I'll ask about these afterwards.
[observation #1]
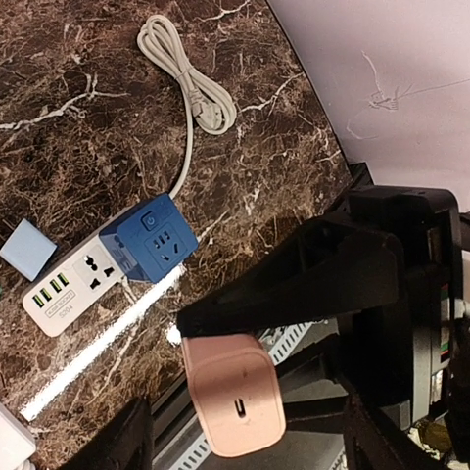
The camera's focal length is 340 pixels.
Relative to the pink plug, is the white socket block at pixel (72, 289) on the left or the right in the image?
left
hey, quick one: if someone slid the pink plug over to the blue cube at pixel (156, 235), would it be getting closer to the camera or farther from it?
farther
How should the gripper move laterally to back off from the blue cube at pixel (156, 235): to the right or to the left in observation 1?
right
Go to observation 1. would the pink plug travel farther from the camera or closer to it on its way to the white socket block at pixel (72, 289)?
farther
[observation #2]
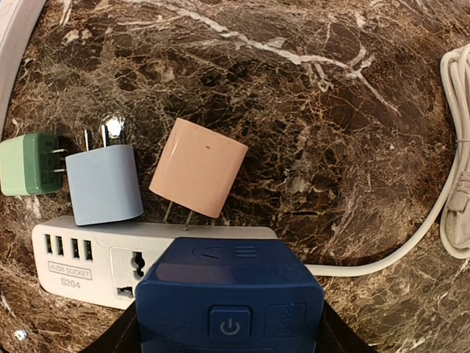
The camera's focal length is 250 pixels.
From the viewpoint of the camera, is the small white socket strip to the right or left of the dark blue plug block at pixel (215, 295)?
left
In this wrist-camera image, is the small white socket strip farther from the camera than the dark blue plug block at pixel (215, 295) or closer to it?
farther
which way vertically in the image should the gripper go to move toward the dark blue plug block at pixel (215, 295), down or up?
up
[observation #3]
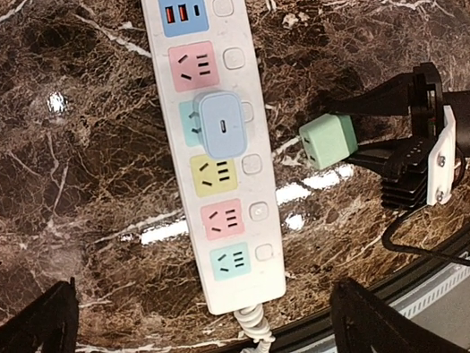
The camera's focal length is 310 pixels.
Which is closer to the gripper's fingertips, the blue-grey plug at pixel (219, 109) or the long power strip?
the blue-grey plug
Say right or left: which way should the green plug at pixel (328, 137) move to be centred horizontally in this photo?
left
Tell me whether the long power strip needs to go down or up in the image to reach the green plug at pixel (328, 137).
down
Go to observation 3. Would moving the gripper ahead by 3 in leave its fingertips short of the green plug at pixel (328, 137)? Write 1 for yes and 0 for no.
1
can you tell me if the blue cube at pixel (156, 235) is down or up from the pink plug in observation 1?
up
